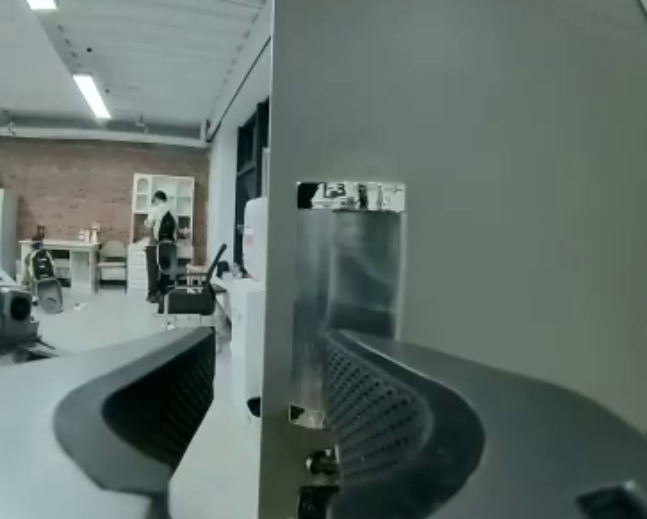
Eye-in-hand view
Estimate the camera's range to the point at (x=246, y=129).
Answer: 350cm
Work out how far the point at (x=239, y=118) is from the camera's viewpoint.
Answer: 328cm
Along the viewing direction, how far away is the point at (x=138, y=59)?
Answer: 187cm
